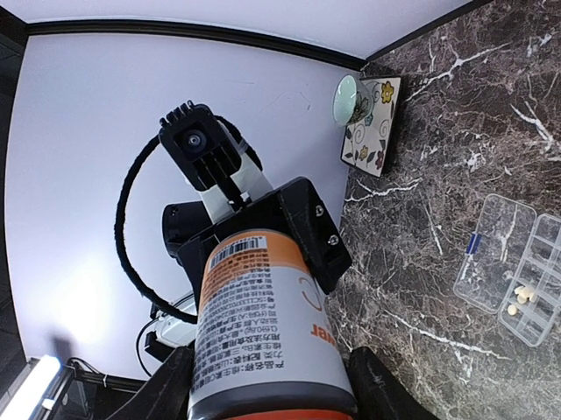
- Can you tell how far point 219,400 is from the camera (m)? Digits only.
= 0.062
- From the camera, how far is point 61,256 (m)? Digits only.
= 0.672
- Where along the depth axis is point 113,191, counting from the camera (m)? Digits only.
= 0.680
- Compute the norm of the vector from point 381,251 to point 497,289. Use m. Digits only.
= 0.275
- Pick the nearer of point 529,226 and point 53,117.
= point 529,226
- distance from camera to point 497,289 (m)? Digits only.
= 0.280
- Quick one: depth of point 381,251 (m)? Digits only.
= 0.549
